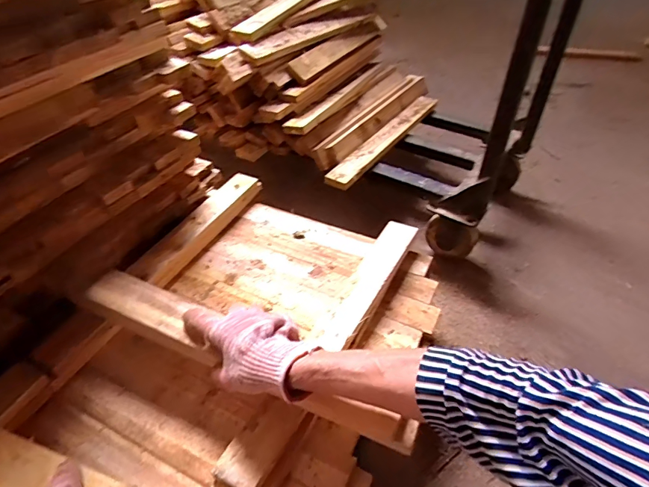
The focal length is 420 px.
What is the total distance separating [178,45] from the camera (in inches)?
37.46

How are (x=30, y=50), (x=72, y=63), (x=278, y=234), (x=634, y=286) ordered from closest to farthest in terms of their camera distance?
(x=30, y=50), (x=72, y=63), (x=278, y=234), (x=634, y=286)

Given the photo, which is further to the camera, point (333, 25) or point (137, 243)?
point (333, 25)

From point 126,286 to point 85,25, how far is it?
345 mm

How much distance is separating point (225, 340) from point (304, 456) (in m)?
0.17

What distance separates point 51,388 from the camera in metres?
0.55

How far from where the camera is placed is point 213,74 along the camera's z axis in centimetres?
92.4

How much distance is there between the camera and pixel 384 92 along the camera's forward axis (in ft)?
3.95

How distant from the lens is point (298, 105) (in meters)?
0.94

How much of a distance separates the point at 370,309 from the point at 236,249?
28.6 cm

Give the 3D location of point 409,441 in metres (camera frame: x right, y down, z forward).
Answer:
(0.087, 0.203, 0.427)

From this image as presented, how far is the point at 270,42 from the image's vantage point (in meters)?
0.97

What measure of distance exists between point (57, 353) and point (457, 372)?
54.9 centimetres

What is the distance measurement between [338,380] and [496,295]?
0.64 metres

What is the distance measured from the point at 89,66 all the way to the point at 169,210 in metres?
0.27

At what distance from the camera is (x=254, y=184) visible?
0.85 metres

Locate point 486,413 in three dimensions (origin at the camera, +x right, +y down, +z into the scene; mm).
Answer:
(122, 128, 313)

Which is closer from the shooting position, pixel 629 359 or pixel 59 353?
pixel 59 353

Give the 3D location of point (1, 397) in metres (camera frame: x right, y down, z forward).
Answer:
(-0.429, 0.205, 0.552)

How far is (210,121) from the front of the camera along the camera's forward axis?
105.0 cm

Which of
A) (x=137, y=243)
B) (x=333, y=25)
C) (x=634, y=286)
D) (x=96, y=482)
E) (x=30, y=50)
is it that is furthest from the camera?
(x=333, y=25)

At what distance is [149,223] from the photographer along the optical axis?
0.73m

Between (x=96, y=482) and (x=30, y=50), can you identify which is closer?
(x=96, y=482)
